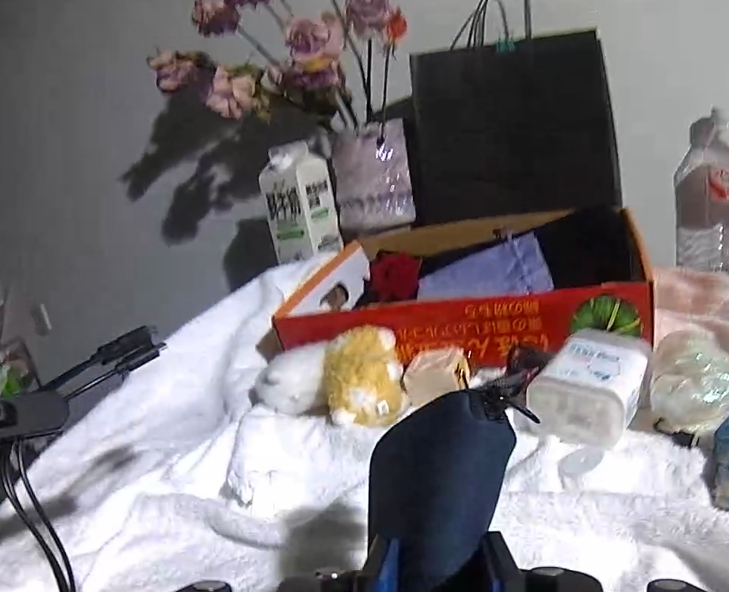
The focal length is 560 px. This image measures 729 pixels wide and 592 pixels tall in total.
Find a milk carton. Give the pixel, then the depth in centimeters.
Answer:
(297, 213), 75.1 centimeters

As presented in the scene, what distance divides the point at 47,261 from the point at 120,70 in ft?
2.04

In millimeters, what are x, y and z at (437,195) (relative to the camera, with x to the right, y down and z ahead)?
(89, -130, 709)

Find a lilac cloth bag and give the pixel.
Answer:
[490,270]

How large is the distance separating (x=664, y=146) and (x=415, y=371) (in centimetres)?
47.9

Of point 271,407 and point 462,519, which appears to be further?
point 271,407

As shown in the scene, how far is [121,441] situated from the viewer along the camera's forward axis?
47.6cm

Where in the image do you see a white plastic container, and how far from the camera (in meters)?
[593,376], 0.309 meters

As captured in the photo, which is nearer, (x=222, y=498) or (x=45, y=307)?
(x=222, y=498)

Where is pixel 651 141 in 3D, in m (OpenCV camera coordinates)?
(0.358, -0.218, 0.647)

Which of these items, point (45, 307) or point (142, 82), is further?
point (45, 307)

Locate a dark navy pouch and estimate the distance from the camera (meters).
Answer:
(437, 466), 0.127 meters

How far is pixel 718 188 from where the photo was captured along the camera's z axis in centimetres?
58.3

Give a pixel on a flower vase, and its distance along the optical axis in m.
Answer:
(373, 175), 0.735 m

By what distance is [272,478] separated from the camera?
36.1cm

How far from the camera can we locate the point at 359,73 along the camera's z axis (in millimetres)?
681

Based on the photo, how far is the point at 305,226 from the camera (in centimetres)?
75.1

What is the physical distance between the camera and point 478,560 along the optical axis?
11.4cm

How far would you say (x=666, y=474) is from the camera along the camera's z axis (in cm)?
26.5

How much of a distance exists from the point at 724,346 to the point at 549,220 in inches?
10.30

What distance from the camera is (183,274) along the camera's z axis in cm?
114.9

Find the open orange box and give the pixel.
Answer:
[468, 315]

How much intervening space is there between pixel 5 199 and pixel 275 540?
159.7 cm
